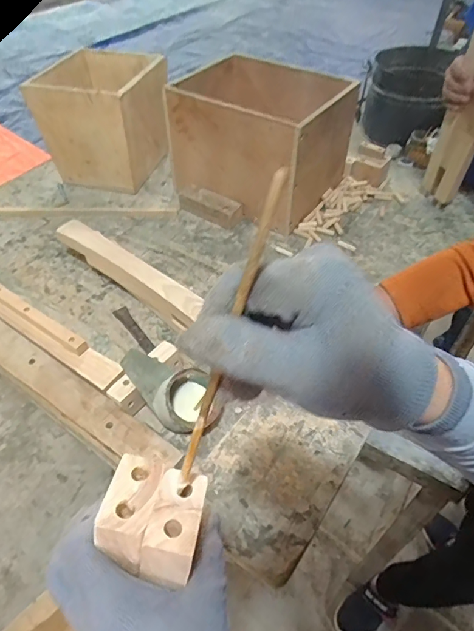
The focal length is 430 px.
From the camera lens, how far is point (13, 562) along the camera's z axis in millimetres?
1197

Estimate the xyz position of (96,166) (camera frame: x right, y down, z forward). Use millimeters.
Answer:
(-330, -350, 1015)

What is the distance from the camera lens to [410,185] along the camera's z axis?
3.467 ft

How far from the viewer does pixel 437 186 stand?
100.5cm

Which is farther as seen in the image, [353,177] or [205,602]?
[353,177]

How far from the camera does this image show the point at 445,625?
3.594 feet

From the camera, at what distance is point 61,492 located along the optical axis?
1.313 metres

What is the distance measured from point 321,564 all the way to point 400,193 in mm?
1005

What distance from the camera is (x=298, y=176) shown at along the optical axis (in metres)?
0.847

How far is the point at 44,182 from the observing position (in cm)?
109.6

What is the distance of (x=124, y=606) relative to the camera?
234 millimetres

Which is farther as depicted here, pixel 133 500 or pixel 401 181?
pixel 401 181

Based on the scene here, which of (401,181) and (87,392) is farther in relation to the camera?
(401,181)

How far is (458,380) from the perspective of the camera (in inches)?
8.44

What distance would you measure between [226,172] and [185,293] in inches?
14.31

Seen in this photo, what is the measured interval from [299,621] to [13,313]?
1.021m

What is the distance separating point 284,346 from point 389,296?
0.416 metres

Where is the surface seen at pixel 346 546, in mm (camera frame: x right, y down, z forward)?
(310, 656, 1229)

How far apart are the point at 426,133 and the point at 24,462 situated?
257.5cm

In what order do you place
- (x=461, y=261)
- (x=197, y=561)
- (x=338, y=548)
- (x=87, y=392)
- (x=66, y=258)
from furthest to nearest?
(x=338, y=548) > (x=66, y=258) > (x=87, y=392) > (x=461, y=261) > (x=197, y=561)

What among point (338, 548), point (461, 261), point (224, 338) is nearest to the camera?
point (224, 338)

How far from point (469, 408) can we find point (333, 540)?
1.192 m

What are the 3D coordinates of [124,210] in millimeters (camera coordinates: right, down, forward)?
(-260, -243, 1005)
